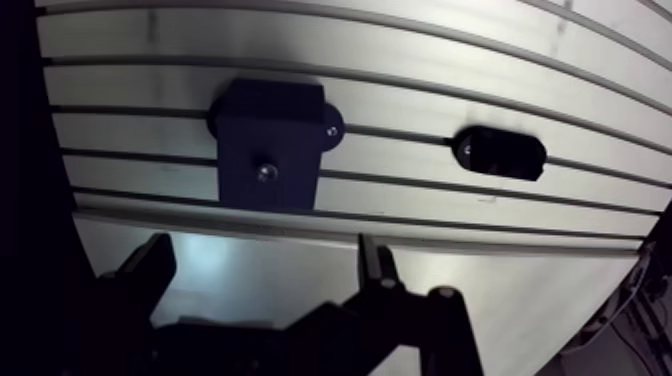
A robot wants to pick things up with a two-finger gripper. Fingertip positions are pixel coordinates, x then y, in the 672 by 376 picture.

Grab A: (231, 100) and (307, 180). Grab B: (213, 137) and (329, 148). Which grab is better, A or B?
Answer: B

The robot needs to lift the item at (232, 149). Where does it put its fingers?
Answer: [[213, 144], [329, 154]]

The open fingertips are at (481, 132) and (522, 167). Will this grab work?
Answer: No

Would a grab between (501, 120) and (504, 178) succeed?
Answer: Yes

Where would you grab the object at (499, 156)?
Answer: [[494, 178], [506, 119]]

